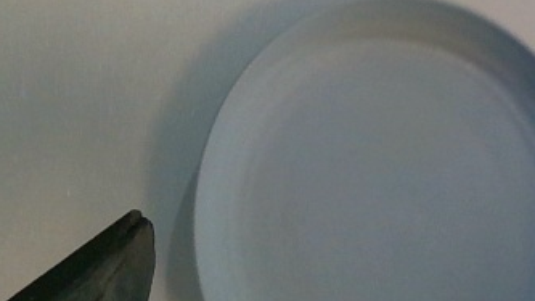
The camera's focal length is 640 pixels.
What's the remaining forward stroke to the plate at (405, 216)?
About 15.2 centimetres

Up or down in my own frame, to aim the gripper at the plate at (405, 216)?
Down

